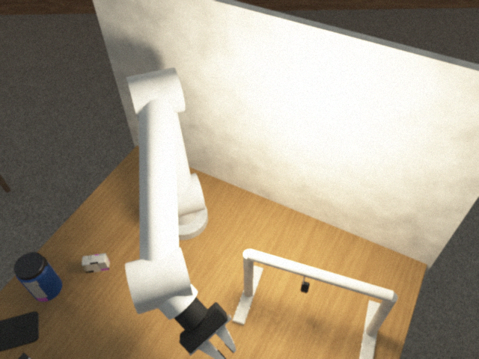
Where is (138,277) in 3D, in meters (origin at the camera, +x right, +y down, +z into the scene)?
(-0.192, 0.187, 0.835)

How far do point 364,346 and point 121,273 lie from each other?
2.101ft

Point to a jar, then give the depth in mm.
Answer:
(37, 277), 1034 mm

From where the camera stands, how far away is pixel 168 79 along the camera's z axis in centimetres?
98.9

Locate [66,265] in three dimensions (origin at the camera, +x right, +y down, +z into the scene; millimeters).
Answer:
(-467, 234, 1183)

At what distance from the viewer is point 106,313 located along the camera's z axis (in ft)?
3.596

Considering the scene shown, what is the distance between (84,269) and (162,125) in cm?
46.7

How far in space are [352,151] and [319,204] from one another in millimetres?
245

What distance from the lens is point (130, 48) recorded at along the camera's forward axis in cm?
113.7

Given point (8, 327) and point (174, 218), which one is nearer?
point (174, 218)

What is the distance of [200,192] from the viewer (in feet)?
3.746

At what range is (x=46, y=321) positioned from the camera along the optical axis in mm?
1085

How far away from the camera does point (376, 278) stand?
1.146m

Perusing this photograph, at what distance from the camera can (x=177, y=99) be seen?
3.280ft

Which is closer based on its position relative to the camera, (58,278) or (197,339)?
(197,339)

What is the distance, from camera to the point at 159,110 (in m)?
0.974

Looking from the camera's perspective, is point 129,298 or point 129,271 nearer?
point 129,271

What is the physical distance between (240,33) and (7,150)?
2037mm
